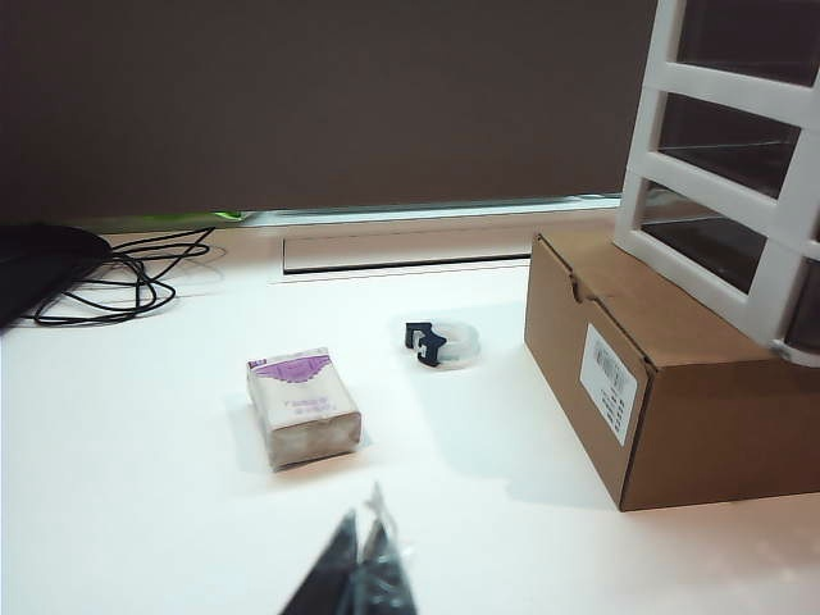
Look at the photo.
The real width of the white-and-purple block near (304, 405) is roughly 5.2 centimetres.
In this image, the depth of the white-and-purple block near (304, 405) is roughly 32.6 centimetres.
